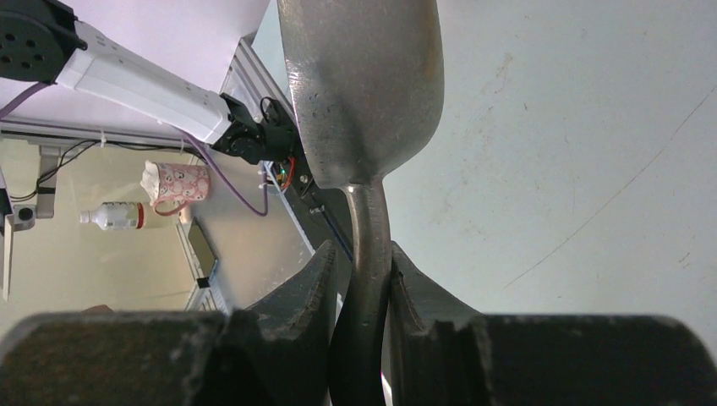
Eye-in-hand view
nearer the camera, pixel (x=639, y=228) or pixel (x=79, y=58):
pixel (x=639, y=228)
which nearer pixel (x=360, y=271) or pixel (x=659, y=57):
pixel (x=360, y=271)
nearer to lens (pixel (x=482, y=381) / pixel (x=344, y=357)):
pixel (x=482, y=381)
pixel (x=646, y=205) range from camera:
0.30 meters
